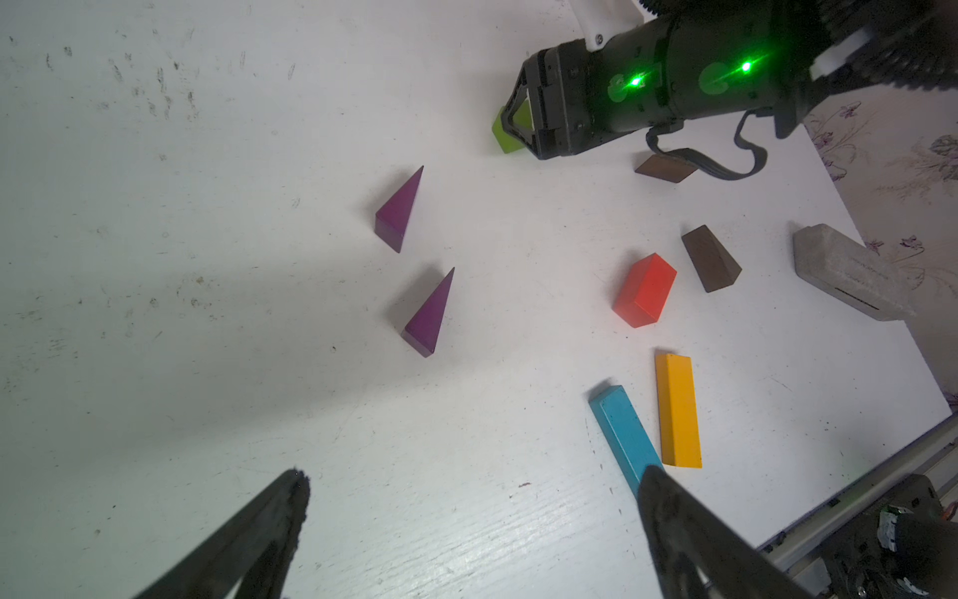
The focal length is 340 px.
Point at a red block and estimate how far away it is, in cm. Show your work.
Pixel: (646, 288)
Opposite edges: (630, 325), (661, 258)
Span in pixels = sqrt((661 - 630)**2 + (325 - 258)**2) = 74 px
Physical span ~ 6.6 cm
Depth = focal length * physical span / span in pixels = 340 * 6.6 / 74 = 30.3 cm
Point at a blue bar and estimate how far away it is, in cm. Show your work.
Pixel: (613, 410)
Opposite edges: (611, 448), (644, 431)
Span in pixels = sqrt((644 - 611)**2 + (448 - 431)**2) = 37 px
Physical span ~ 3.2 cm
Depth = focal length * physical span / span in pixels = 340 * 3.2 / 37 = 29.4 cm
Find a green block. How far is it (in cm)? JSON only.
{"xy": [520, 119], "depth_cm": 28.6}
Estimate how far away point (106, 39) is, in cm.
25.1
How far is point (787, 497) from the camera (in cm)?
32.6
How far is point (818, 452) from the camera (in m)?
0.35
